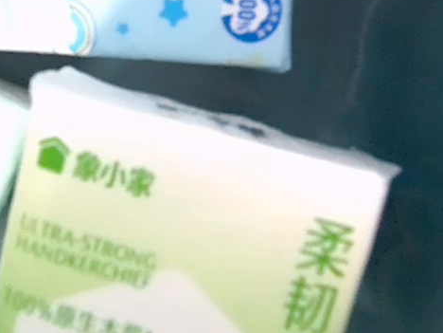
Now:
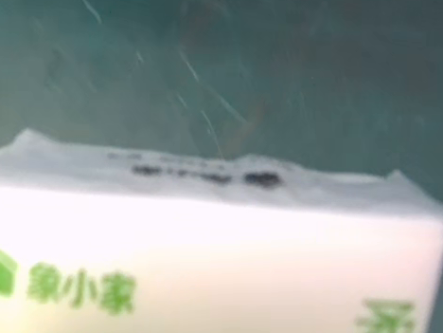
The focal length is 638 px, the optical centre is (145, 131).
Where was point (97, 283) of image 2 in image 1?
moved
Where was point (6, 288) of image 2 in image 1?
moved
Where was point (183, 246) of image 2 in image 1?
moved
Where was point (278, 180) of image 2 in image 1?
moved
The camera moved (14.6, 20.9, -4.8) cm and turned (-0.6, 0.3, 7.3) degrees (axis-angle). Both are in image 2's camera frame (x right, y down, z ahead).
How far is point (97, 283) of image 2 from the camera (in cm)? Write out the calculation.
Match in image 1: it moved, so can't triangulate
Estimated depth ≈ 6.7 cm
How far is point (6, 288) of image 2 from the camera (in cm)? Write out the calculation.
Match in image 1: it moved, so can't triangulate
Estimated depth ≈ 6.7 cm
